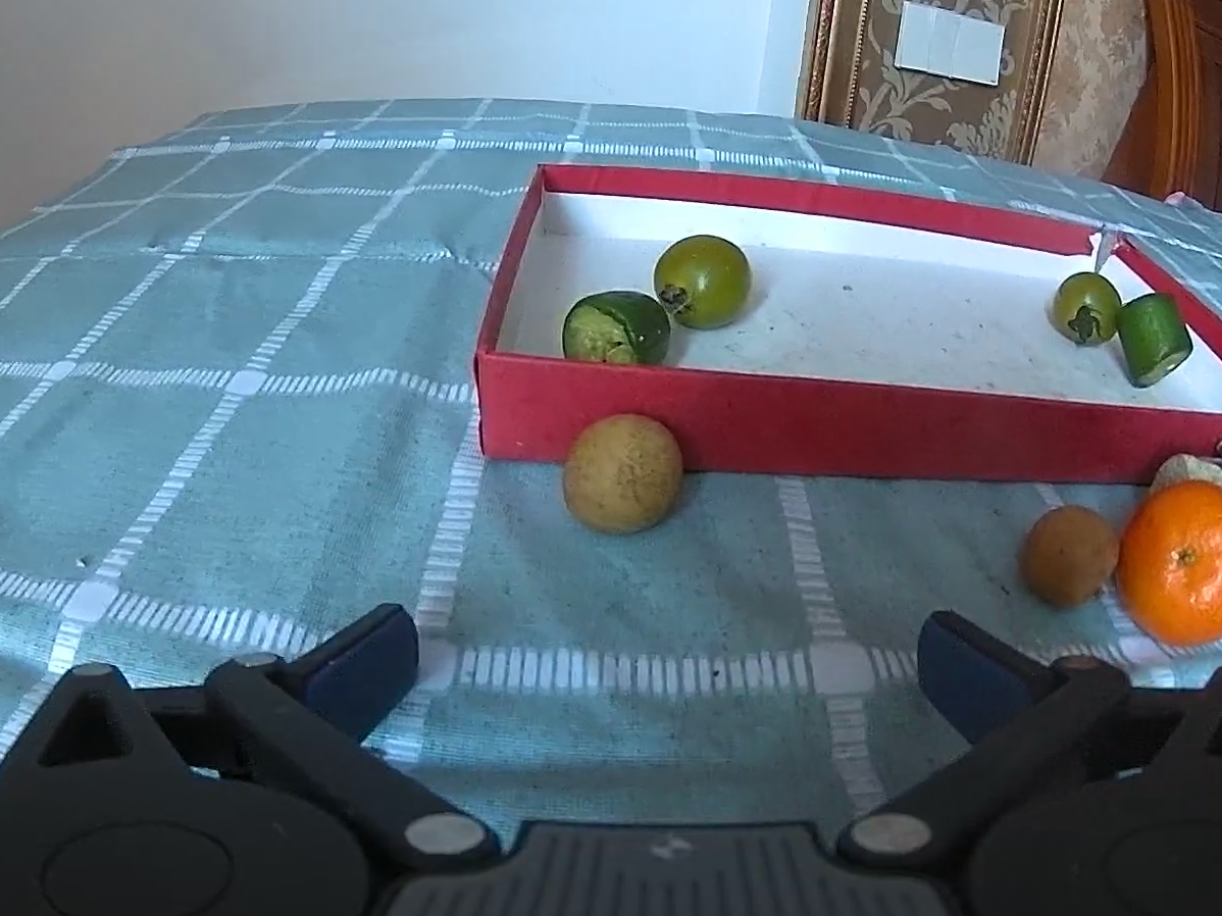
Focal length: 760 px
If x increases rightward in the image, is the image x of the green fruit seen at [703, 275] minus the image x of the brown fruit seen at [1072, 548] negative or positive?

Negative.

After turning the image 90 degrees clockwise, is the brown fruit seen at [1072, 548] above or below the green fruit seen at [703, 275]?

Below.

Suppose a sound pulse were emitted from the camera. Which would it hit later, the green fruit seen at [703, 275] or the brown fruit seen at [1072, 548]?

The green fruit.

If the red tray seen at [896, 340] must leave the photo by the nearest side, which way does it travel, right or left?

Right.

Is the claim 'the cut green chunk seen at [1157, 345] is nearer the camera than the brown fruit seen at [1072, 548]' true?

No.

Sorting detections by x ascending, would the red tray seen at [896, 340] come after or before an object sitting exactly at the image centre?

After.

